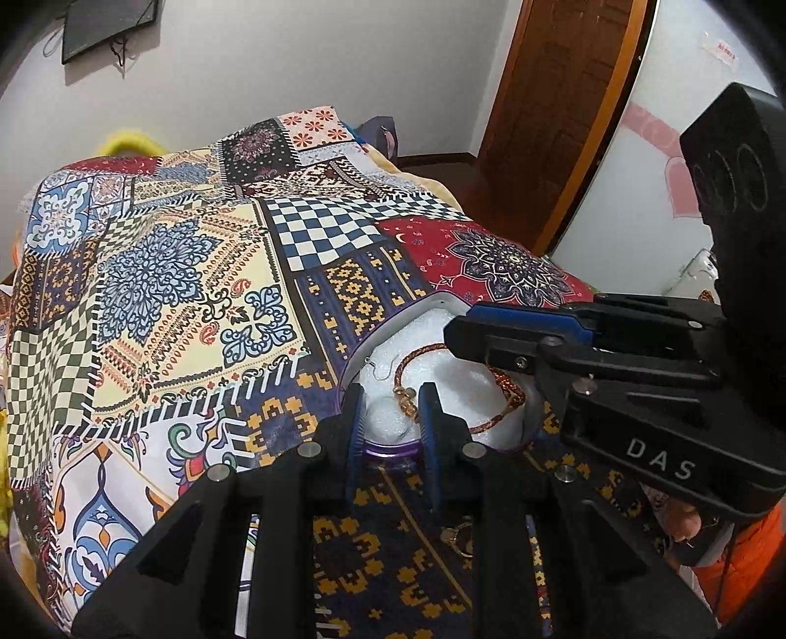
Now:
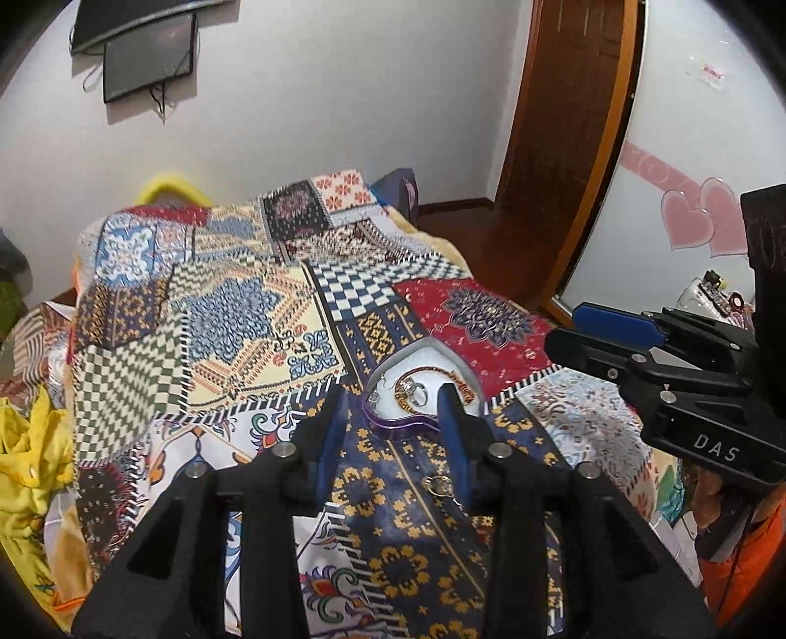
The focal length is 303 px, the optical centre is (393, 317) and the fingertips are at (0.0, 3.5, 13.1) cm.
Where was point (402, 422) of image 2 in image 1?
[406, 447]
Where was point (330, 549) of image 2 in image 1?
out of view
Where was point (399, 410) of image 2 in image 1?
[402, 418]
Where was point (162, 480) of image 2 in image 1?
[65, 530]
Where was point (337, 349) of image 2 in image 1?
[295, 315]
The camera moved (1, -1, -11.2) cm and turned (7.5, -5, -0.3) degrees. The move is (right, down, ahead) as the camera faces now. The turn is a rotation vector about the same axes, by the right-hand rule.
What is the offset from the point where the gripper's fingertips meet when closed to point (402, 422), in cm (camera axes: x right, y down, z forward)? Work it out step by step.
Same point in image 1: (406, 447)
Lens distortion: small
Corrected for the turn = (406, 447) rotated by (-7.5, 5, 0.3) degrees = (434, 499)
Shift in y = 499 - 422 = 77 px
Pixels from centre = 499 - 317 = 182 px
Depth = (focal length × move down - pixels from centre × move ahead) / shift = (303 × (-1) - 182 × (-11.2)) / 77 = (-303 - (-2038.4)) / 77 = 1735.4 / 77 = 22.5 cm
Right of the camera ≈ 0.7 cm
Down from the camera ≈ 8.3 cm
Offset = (right, down, depth) - fingertips = (0.7, 8.3, 22.5) - (0.0, 3.5, 13.1) = (0.7, 4.8, 9.4) cm
Between the fingers? no
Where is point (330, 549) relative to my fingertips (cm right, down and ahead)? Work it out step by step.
Same point in image 1: out of view, so can't triangulate
Depth ≈ 16.1 cm
Right of the camera ≈ -4.4 cm
Down from the camera ≈ 16.2 cm
Offset = (right, down, depth) - fingertips = (-4.4, 16.2, 16.1) - (0.0, 3.5, 13.1) = (-4.4, 12.7, 3.0) cm
Between the fingers? no
